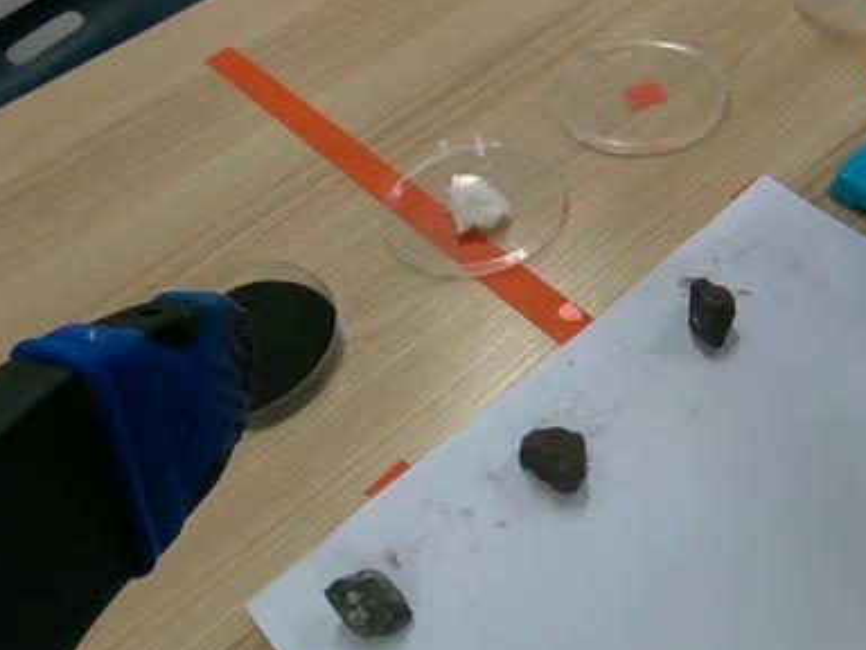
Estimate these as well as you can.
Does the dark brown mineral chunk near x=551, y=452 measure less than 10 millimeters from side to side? No
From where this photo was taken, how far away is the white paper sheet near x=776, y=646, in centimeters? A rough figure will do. 29 centimeters
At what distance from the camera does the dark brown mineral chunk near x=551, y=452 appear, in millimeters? 329 millimeters
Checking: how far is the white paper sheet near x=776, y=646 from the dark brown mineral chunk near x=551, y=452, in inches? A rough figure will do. 4 inches
